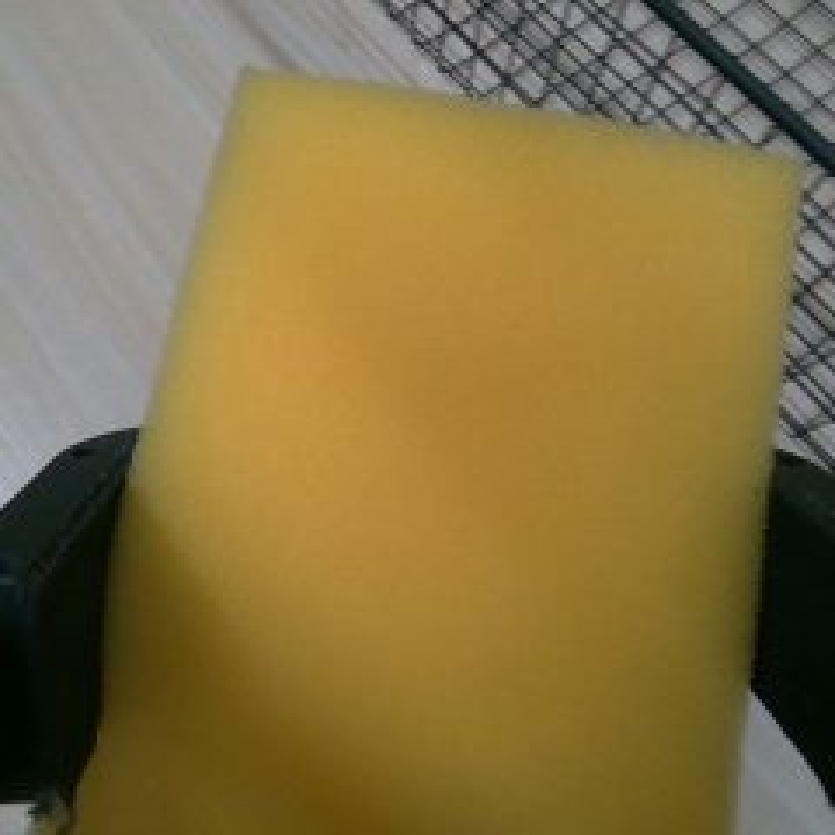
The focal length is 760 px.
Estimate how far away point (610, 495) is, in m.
0.076
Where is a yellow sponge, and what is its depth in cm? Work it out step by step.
Position in the image: (433, 593)
Edge pixels: (140, 448), (761, 522)
Span in pixels = sqrt((761 - 140)^2 + (522 - 448)^2) = 625 px
Real span ≈ 6.7 cm
Depth = focal length * real span / span in pixels = 760 * 6.7 / 625 = 8.1 cm
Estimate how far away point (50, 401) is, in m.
0.211
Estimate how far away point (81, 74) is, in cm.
24.0
